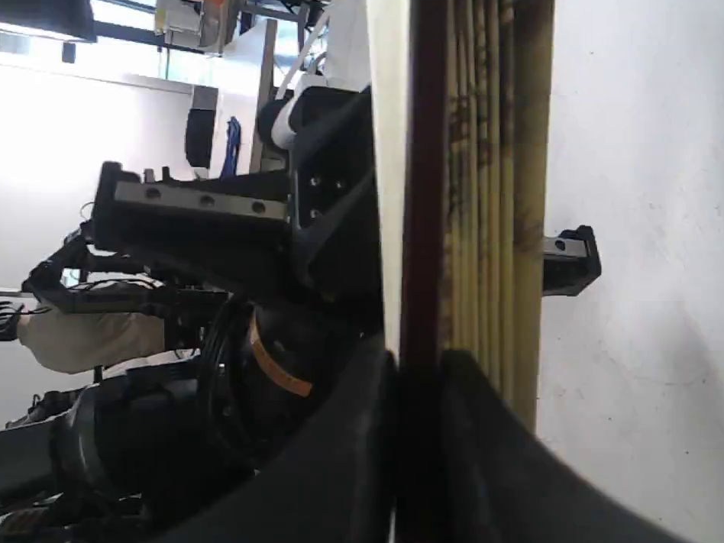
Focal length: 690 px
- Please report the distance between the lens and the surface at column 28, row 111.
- 12.4 feet
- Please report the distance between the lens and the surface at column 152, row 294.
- 6.2 feet
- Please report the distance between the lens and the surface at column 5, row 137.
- 12.3 feet
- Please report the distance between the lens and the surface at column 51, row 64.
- 12.7 feet
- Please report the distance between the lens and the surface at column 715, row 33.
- 0.8 feet
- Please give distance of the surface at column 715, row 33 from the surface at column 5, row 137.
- 13.3 feet
